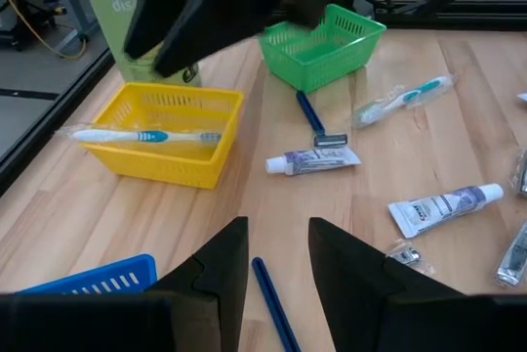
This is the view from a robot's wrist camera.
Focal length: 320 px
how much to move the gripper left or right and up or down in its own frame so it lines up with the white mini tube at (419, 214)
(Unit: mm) You'd move 144 mm to the right and 74 mm down.
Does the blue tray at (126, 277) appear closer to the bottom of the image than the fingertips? Yes.
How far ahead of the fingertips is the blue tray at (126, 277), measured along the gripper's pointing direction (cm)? Approx. 9.7 cm.
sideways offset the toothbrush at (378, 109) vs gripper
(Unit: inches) It's 5.9 in to the right.
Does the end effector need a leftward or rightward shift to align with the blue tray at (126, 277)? Left, as far as I can tell.
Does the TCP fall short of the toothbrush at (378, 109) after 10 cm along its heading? Yes
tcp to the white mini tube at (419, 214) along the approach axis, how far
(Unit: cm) The white mini tube at (419, 214): 16.5 cm.
